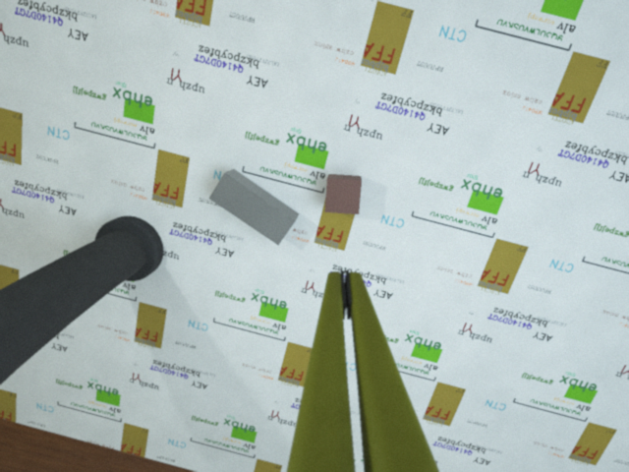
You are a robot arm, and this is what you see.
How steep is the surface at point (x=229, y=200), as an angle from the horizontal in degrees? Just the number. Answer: 0
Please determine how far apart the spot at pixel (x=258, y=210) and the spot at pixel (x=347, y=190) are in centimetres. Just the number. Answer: 11
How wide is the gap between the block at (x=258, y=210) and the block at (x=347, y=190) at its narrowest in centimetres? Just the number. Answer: 4
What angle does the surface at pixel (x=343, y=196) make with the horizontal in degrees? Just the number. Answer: 0
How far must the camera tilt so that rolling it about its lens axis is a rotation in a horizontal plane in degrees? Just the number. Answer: 17
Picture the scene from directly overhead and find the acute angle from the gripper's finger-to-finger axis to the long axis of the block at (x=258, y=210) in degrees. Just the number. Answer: 34
